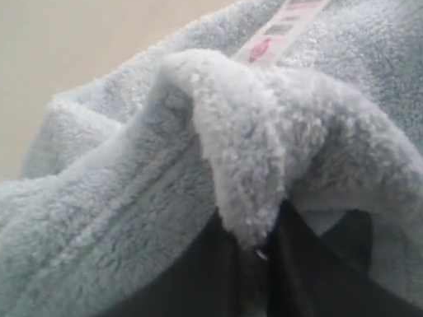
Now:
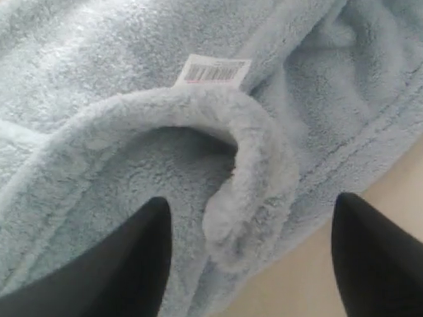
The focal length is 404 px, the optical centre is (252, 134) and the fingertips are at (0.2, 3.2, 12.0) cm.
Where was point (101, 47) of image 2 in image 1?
[340, 62]
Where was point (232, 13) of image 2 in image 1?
out of view
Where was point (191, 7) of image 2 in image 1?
out of view
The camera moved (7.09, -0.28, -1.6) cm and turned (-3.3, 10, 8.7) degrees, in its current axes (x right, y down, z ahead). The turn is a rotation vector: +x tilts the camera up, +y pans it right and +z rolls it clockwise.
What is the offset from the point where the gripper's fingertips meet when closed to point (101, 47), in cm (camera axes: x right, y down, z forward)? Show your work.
Match in image 1: (340, 62)
Lens distortion: small
Corrected for the turn = (340, 62) rotated by (3.3, -10, -8.7) degrees = (256, 32)
Disparity in x = 256 - 101 = 155 px
Pixels from centre = 256 - 252 = 4 px
Depth = (focal length · move right - pixels from centre · move ahead) / disparity = (404 · 7.09 - 4 · (-1.6)) / 155 = (2864.36 - (-6.4)) / 155 = 2870.76 / 155 = 18.5 cm
Right of the camera = (x - centre x) · depth / focal length = (101 - 252) · 18.5 / 404 = -6.9 cm
Down from the camera = (y - centre y) · depth / focal length = (47 - 134) · 18.5 / 404 = -4.0 cm
From the fingertips = (right, down, depth) - fingertips = (-6.9, -4.0, 18.5) - (0.2, 3.2, 12.0) = (-7.1, -7.2, 6.5) cm
Between the fingers? no
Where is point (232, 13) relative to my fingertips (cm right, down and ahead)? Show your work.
Match in image 1: out of view, so can't triangulate
Depth by eye ≈ 20.0 cm
Right of the camera = (x - centre x) · depth / focal length = (232 - 252) · 20.0 / 404 = -1.0 cm
Down from the camera = (y - centre y) · depth / focal length = (13 - 134) · 20.0 / 404 = -6.0 cm
From the fingertips = (right, down, depth) - fingertips = (-1.0, -6.0, 20.0) - (0.2, 3.2, 12.0) = (-1.2, -9.2, 8.0) cm
Between the fingers? no
